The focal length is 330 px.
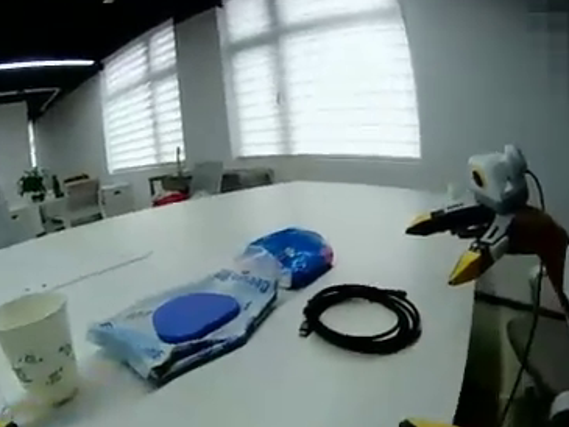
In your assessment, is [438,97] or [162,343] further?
[438,97]

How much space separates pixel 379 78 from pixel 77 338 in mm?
2469

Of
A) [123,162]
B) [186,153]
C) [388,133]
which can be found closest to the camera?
[388,133]

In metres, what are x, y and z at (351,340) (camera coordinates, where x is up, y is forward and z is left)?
(-0.117, 0.295, -0.067)

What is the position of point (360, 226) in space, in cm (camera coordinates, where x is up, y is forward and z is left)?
(-2.8, 81.8, -19.2)

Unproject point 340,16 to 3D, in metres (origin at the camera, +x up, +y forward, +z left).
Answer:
(1.585, 2.295, -0.521)

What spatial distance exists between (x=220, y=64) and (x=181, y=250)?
2807mm

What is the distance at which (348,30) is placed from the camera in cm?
229.3

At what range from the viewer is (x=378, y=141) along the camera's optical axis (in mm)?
2369

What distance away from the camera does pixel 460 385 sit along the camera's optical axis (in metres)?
0.23

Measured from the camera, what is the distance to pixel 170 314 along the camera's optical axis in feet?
1.08

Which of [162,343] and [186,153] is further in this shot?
[186,153]

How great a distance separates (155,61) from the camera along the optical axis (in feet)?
11.64

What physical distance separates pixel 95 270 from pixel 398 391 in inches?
20.70

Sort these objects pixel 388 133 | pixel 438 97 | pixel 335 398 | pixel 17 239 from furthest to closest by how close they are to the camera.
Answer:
pixel 388 133 > pixel 438 97 > pixel 17 239 > pixel 335 398

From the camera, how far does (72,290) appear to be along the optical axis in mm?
430

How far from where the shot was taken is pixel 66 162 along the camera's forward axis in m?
5.14

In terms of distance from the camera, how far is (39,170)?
3.07m

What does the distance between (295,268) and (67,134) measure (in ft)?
20.54

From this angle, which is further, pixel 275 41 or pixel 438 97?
pixel 275 41

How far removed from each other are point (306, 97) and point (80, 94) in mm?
4191

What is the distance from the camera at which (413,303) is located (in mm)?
392

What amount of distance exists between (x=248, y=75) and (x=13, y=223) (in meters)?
2.42
